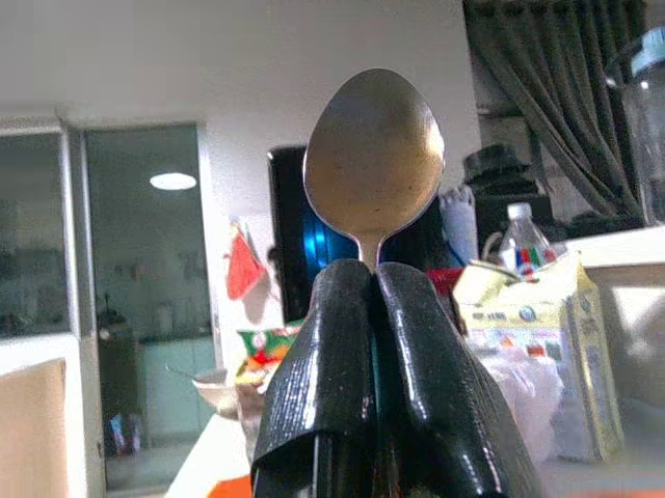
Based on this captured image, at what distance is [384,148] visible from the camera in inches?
5.28

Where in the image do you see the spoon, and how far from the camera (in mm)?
[373,167], 133 mm

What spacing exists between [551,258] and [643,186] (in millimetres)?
141

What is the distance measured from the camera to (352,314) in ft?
0.242

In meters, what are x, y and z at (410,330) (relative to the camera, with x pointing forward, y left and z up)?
(0.069, -0.012, -0.014)

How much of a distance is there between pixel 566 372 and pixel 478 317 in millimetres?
108

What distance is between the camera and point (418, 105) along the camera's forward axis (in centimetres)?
13.5

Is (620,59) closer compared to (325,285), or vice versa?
(325,285)

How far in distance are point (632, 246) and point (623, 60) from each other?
284mm

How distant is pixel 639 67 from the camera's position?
20.84 inches

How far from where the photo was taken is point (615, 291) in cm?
50.8

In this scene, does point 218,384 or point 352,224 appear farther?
point 218,384

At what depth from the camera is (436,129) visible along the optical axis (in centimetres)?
13.2

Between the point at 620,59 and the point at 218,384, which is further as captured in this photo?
the point at 218,384

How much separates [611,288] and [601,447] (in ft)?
0.607

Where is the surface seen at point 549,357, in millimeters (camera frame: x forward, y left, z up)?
(446, -224, -117)

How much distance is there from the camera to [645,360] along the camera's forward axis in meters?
0.473

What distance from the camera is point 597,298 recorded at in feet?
1.512
